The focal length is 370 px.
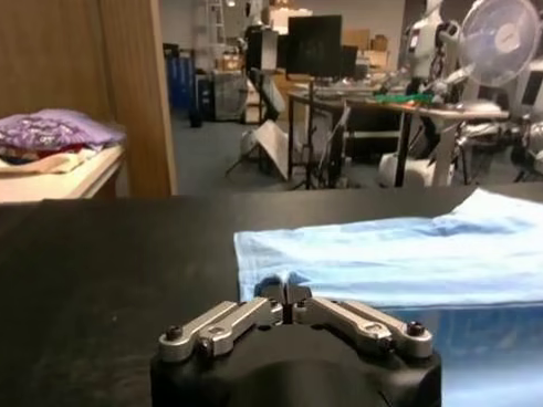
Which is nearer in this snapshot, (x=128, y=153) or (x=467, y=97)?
(x=128, y=153)

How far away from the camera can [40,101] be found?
1165 millimetres

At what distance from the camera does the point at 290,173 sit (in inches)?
127.76

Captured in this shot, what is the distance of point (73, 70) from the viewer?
1.175 metres

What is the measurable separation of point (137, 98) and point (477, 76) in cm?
135.6

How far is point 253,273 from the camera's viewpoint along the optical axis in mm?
363

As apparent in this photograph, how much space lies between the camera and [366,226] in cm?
47.2

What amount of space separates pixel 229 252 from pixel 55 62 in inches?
43.26

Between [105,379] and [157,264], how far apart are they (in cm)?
15.1

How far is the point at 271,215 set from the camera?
0.509 m

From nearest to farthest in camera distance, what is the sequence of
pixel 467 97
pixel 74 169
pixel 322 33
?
pixel 74 169 → pixel 467 97 → pixel 322 33

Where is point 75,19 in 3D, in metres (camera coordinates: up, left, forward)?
(0.571, 0.608, 1.127)

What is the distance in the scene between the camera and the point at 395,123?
3844 millimetres

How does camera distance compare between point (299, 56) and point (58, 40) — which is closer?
point (58, 40)

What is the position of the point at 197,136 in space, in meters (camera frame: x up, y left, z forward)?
(0.892, 0.992, 4.889)

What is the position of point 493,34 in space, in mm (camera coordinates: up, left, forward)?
(672, -887, 1459)

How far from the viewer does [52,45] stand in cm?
113.0

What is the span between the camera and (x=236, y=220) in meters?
0.491

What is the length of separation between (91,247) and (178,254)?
0.345 feet

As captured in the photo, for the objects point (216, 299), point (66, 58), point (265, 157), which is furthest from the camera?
point (265, 157)

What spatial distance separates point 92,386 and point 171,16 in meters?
7.507

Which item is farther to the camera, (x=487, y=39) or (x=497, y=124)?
(x=497, y=124)

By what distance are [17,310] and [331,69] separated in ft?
6.606
